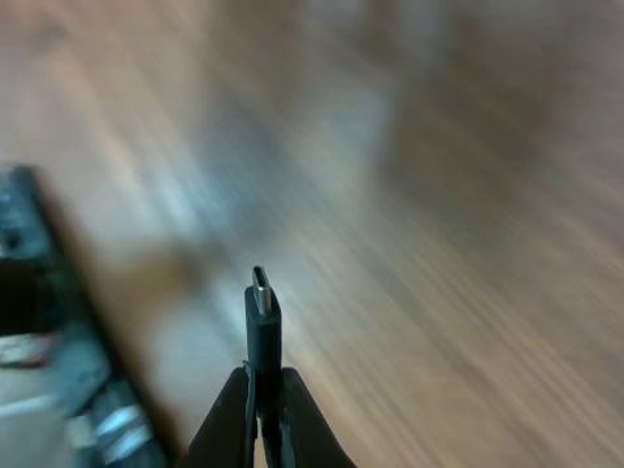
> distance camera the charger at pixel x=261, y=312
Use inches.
about 3.4in
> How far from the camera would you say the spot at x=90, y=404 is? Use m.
about 0.291m
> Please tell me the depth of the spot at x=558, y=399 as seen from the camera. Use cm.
about 19.5cm
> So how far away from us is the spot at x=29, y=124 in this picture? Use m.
about 0.406m
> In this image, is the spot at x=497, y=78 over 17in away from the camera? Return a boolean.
false
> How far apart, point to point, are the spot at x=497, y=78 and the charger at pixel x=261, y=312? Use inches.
about 7.3in
